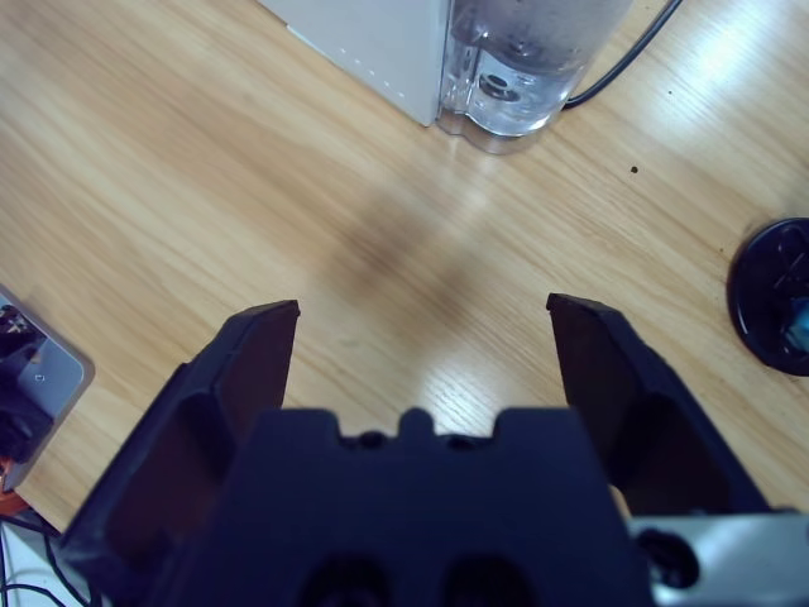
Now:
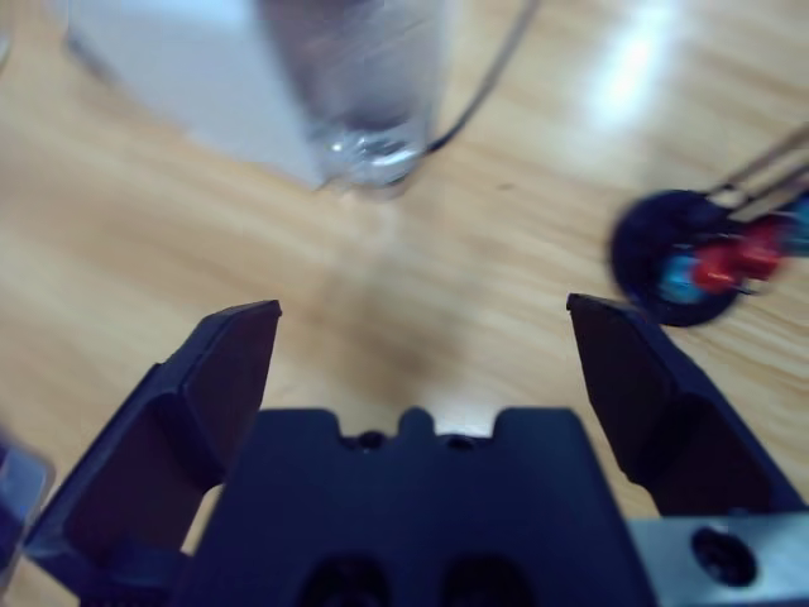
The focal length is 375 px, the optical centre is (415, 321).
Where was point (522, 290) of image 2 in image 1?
[624, 290]
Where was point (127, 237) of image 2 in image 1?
[201, 133]
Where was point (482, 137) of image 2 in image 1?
[622, 103]
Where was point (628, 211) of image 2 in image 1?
[762, 230]
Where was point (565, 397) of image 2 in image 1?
hidden
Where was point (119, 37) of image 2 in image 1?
out of view
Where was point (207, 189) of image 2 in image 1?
[299, 96]
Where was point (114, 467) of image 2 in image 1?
on the gripper
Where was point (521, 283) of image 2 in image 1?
[625, 283]
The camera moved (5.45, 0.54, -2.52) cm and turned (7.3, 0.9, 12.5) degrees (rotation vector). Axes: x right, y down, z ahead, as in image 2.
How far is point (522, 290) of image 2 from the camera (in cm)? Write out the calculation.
Same point in image 1: (624, 290)
Lens distortion: small
Corrected for the turn = (624, 290) rotated by (-7.3, -0.9, -12.5) degrees = (608, 294)
Disparity in x = 608 − 522 = 86 px
Pixels from centre = 608 − 415 = 193 px
Depth = (focal length × move right − pixels from centre × move ahead) / disparity = (375 × 5.45 − 193 × (-2.52)) / 86 = (2043.75 − (-486.36)) / 86 = 2530.11 / 86 = 29.4 cm
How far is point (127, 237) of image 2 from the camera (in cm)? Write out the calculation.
Same point in image 1: (201, 133)
Lens distortion: small
Corrected for the turn = (201, 133) rotated by (-7.3, -0.9, -12.5) degrees = (174, 236)
Disparity in x = 174 − 127 = 47 px
Pixels from centre = 174 − 415 = -241 px
Depth = (focal length × move right − pixels from centre × move ahead) / disparity = (375 × 5.45 − (-241) × (-2.52)) / 47 = (2043.75 − 607.32) / 47 = 1436.43 / 47 = 30.6 cm
